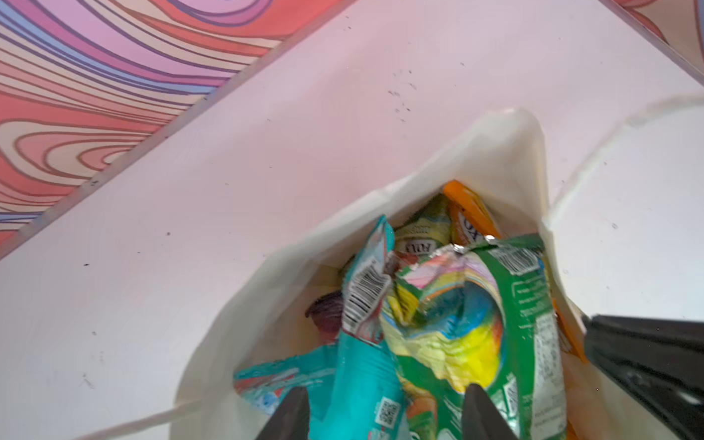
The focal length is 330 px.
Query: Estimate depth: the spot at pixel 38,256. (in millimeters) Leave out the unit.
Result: 474
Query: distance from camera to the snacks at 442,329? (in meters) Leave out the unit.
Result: 0.146
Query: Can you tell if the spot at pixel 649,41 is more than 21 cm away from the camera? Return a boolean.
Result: True
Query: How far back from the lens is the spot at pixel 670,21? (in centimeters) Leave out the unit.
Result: 42.8
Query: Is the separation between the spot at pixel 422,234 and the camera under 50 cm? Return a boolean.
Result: True
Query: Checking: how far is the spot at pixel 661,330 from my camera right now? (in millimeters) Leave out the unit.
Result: 104
